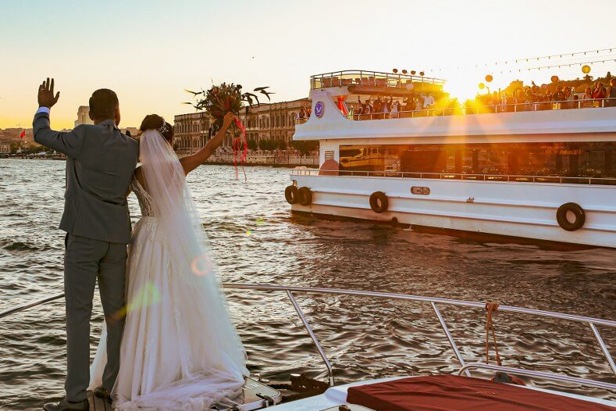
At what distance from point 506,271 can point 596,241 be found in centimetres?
384

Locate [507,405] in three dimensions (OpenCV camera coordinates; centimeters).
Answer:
(95, 95, 302)

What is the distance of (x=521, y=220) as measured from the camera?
20417 millimetres

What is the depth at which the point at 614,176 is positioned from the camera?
18.9m

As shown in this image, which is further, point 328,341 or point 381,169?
point 381,169

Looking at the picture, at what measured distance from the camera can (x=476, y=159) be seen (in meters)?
22.3

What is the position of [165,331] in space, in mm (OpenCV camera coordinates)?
(-1003, 889, 4555)

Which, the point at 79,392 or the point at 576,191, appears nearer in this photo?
the point at 79,392

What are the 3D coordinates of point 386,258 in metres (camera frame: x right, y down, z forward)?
(2.44, 1.61, 19.44)

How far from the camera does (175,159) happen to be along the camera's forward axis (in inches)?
184

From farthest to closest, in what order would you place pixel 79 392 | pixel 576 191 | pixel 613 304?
1. pixel 576 191
2. pixel 613 304
3. pixel 79 392

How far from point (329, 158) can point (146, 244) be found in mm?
23602

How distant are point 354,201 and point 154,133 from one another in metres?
21.7

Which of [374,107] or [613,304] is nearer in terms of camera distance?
[613,304]

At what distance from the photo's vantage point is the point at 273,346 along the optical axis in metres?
11.1

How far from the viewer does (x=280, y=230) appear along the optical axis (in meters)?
27.0

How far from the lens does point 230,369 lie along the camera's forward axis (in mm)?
4712

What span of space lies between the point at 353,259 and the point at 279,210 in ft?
59.4

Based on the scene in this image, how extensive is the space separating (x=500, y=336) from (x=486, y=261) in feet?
24.0

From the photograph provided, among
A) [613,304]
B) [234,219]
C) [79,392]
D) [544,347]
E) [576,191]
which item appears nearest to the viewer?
[79,392]

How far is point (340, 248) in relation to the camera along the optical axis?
2157 cm

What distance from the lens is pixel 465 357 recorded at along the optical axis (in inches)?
404

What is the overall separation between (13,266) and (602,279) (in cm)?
1723
